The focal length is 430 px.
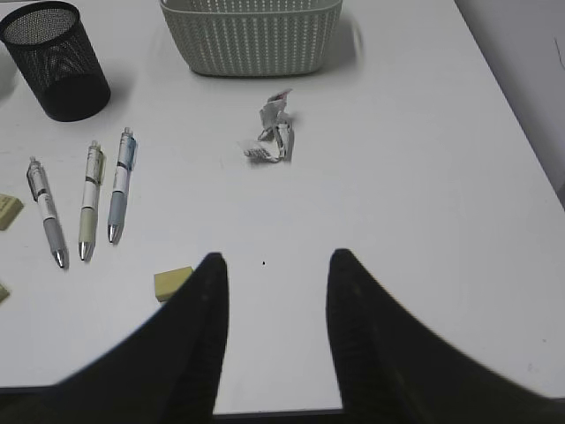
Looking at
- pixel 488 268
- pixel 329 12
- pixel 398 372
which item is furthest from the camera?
pixel 329 12

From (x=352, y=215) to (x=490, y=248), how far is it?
0.122 m

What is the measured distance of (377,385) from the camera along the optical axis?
2.88 inches

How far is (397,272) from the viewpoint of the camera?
369 mm

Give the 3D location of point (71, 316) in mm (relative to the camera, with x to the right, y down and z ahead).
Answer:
(-172, 98, 354)

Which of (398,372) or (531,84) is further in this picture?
(531,84)

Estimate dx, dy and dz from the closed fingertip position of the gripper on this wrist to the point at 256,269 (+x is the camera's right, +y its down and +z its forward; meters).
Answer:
(-0.023, 0.039, 0.253)

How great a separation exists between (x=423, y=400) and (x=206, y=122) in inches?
17.88

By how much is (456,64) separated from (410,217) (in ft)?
0.796

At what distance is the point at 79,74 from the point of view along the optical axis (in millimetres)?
464

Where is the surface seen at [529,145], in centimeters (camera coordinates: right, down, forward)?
(25.4, -5.2, 45.3)

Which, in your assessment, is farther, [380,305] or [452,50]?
[452,50]

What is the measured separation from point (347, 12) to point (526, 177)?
335 mm

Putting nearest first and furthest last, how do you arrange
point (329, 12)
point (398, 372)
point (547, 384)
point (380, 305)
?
point (398, 372) < point (380, 305) < point (547, 384) < point (329, 12)

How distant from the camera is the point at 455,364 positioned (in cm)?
6.9

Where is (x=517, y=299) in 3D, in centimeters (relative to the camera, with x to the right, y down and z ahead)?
(18.9, 8.4, 35.3)

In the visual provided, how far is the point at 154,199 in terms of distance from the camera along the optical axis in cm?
42.3

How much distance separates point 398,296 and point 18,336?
1.002 feet

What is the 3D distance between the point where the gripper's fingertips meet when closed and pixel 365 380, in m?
0.043

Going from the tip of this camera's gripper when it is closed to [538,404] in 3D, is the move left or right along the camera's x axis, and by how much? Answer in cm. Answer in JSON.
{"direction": "right", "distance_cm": 3.5}

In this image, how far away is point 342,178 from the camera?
16.98 inches

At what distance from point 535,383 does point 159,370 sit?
0.338m

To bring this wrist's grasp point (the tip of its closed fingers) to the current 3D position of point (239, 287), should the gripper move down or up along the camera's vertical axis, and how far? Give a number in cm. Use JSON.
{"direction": "down", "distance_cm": 5.2}

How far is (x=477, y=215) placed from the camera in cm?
40.1

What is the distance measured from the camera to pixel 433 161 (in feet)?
1.451

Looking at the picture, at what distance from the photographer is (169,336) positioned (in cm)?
7.8

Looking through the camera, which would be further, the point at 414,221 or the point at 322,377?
the point at 414,221
